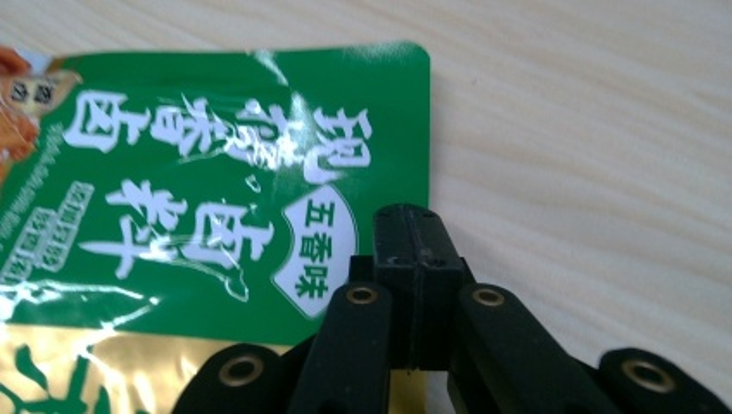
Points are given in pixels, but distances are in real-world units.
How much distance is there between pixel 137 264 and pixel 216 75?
0.250 ft

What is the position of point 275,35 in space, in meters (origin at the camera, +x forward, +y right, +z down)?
(0.160, -0.039, -0.074)

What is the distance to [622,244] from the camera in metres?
0.12

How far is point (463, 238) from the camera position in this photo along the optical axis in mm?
124

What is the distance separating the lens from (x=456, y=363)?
72 mm

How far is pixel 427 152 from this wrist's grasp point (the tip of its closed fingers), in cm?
3.5

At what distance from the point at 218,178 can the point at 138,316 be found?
0.05 metres

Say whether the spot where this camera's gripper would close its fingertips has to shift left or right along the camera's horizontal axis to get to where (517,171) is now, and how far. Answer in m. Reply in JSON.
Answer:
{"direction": "right", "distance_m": 0.045}

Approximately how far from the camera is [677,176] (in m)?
0.13

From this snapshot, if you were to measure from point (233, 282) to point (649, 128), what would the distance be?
16.1cm

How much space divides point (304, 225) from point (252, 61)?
79 mm

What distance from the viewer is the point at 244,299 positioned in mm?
114

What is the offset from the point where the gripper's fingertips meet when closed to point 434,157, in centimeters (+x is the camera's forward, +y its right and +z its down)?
(2.4, 1.6, -2.4)

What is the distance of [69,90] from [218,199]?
79mm

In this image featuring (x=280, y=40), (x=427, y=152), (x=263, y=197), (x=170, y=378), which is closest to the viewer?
(x=170, y=378)

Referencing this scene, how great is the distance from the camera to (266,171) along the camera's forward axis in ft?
0.37

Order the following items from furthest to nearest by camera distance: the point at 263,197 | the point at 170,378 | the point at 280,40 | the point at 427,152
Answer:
1. the point at 280,40
2. the point at 427,152
3. the point at 263,197
4. the point at 170,378

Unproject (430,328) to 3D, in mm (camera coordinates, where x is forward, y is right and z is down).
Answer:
(76, 13, 25)

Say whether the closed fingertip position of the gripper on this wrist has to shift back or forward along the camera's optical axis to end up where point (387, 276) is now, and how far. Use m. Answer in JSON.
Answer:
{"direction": "back", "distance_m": 0.038}

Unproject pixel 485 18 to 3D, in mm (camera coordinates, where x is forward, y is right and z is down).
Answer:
(165, 53, -84)

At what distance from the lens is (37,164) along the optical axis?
13.0 cm

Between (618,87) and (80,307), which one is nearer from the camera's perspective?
(80,307)

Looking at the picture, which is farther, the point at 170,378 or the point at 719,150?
the point at 719,150

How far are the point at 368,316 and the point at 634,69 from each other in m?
0.16

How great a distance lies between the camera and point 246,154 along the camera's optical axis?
0.397ft

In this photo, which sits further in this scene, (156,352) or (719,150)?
(719,150)

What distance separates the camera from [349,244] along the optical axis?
0.10m
